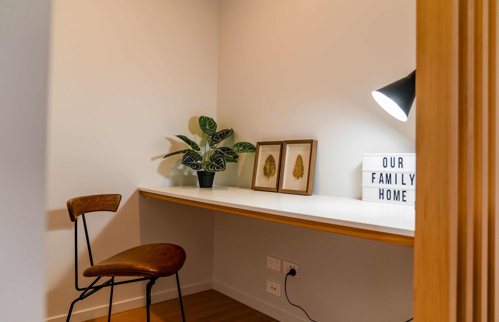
Measured point to point, the study nook desk @ (300, 211) and the brown leather chair seat @ (141, 262) are 0.77 m apart.
Between the brown leather chair seat @ (141, 262) and the chair wooden backrest @ (92, 204), the one lying at greater depth is the chair wooden backrest.
